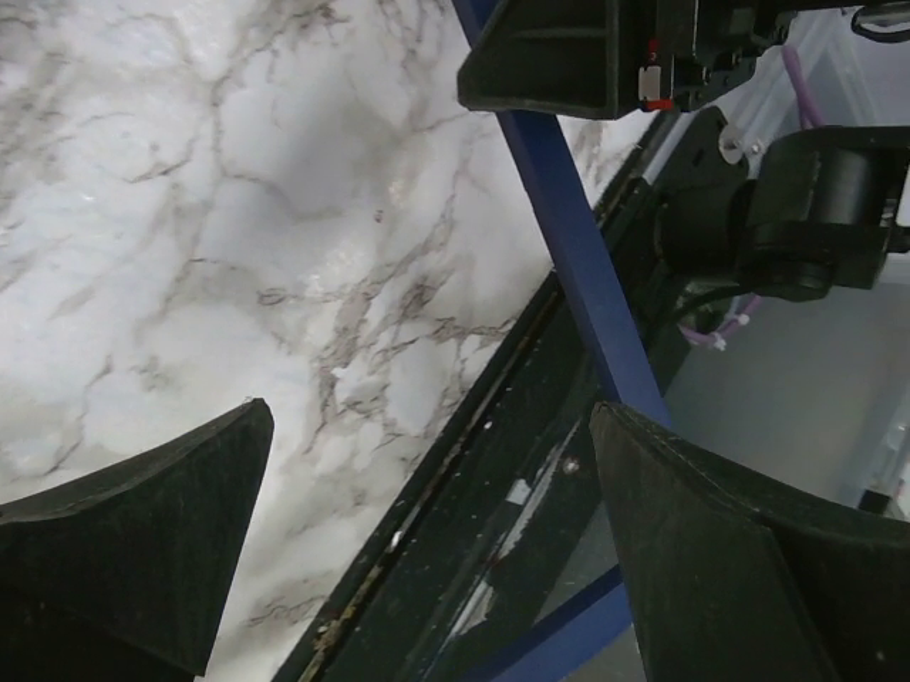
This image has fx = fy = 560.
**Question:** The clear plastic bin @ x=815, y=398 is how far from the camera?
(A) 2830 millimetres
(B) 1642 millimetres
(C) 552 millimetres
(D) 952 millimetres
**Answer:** (C)

